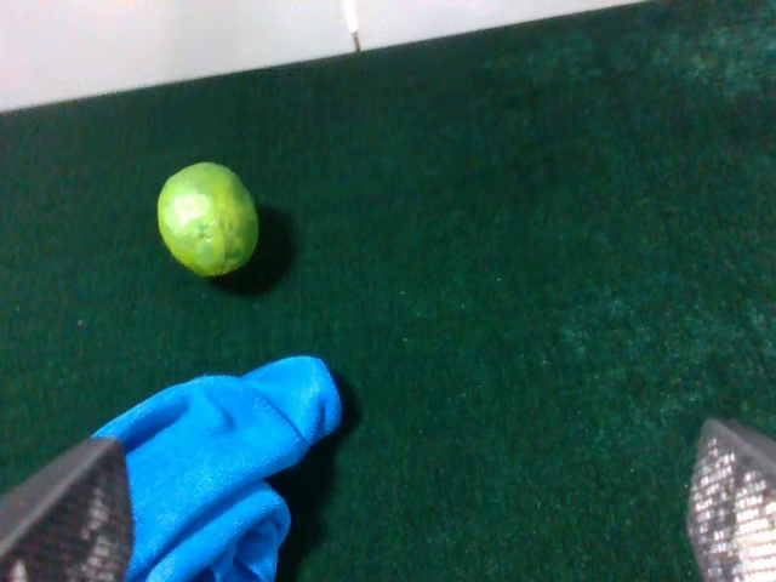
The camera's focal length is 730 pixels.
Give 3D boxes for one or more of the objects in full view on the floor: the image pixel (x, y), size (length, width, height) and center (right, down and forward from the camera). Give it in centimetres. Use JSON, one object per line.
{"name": "green lime", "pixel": [209, 221], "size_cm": [6.2, 6.0, 6.5], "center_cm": [-11.7, -3.9, 49.7]}

